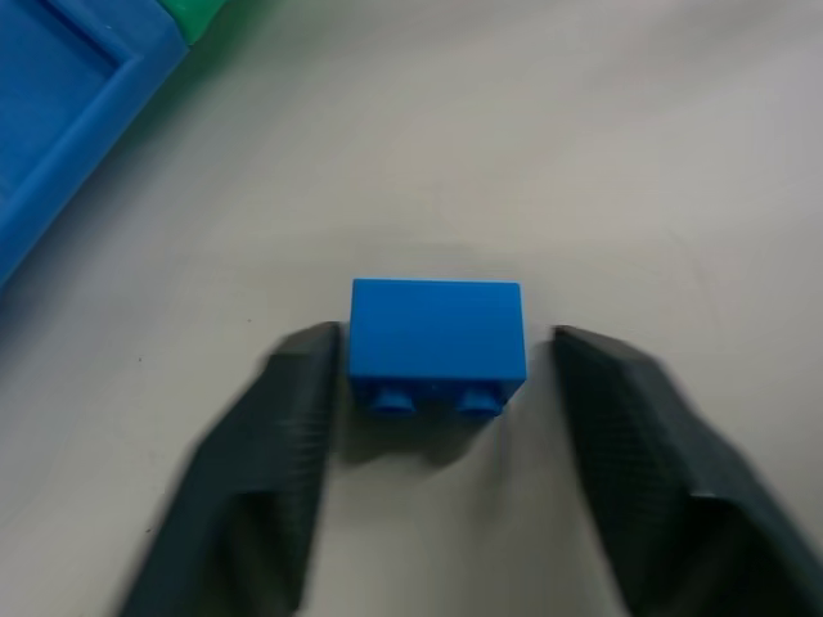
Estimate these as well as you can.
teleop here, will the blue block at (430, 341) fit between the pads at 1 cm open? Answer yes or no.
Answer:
no
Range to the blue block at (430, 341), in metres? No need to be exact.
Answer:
0.09
